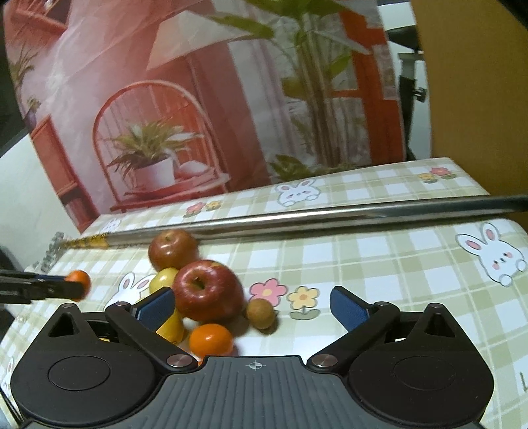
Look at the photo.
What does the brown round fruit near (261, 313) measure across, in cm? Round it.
3

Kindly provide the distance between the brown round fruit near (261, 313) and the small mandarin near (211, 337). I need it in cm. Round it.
5

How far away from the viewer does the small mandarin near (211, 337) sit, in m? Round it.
0.19

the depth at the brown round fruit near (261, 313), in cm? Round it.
21

